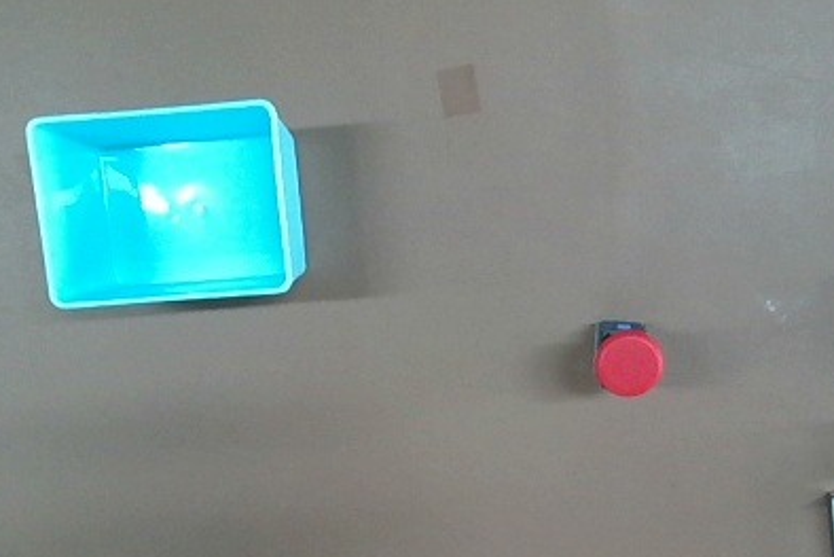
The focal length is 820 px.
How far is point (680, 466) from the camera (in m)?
0.55
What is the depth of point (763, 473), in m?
0.55
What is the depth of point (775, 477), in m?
0.55
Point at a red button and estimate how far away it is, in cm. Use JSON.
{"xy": [631, 358], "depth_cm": 46.9}
